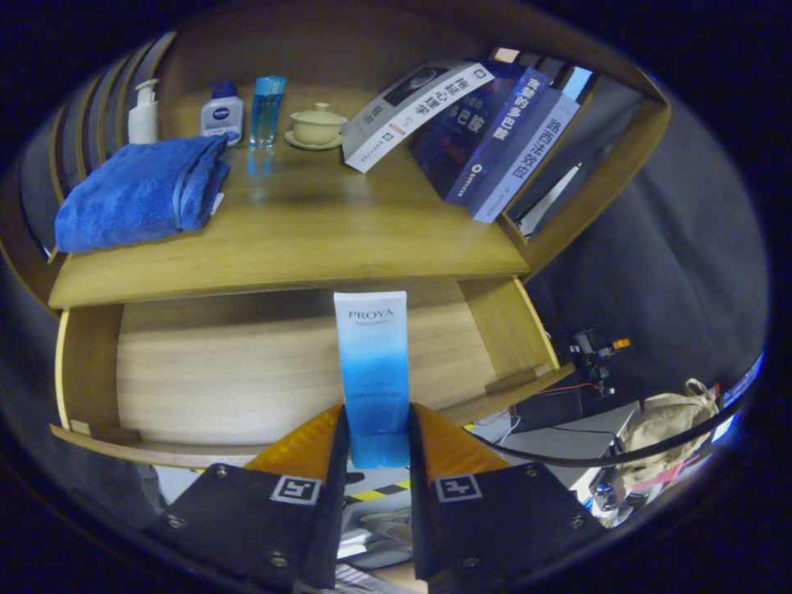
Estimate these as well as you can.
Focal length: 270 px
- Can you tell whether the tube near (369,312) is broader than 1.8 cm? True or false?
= true
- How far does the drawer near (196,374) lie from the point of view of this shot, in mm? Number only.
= 232
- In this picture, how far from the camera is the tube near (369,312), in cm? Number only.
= 13.4
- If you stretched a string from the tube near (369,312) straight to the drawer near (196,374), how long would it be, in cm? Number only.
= 22.9
